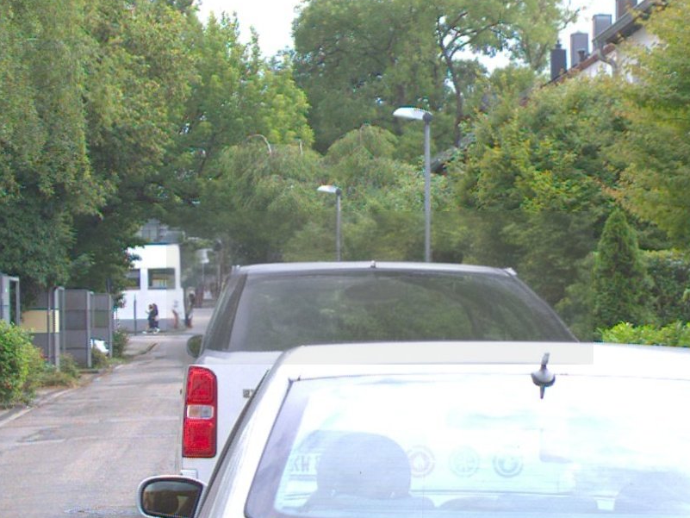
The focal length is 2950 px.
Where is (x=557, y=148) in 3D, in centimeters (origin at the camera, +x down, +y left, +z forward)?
(-133, -258, 3573)

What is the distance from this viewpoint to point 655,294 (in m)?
24.5

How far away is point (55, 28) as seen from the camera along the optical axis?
5014 cm

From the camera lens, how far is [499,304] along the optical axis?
43.8ft

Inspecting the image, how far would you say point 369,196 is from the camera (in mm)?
76356

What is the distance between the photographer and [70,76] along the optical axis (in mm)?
51624

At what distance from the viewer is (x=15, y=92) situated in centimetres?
4887

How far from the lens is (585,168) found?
3525cm

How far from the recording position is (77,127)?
171 feet

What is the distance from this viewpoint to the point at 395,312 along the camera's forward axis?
1330 centimetres
